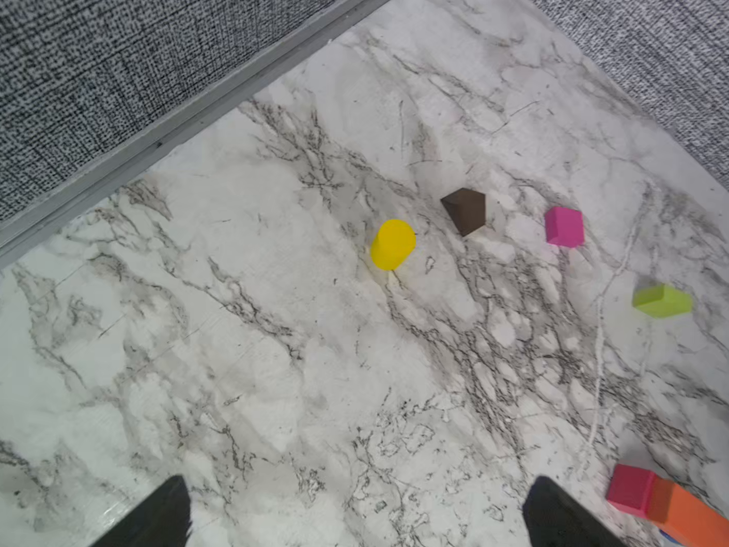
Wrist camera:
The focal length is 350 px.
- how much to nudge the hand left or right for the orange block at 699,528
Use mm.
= right by 241
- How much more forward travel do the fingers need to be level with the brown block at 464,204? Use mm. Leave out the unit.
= 240
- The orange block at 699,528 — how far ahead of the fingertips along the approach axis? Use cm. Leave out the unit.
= 8.4
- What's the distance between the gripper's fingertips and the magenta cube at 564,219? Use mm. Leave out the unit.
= 324
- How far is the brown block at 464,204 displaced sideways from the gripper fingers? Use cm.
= right by 9.7
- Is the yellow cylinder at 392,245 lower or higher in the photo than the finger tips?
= higher
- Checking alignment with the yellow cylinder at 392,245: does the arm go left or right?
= right
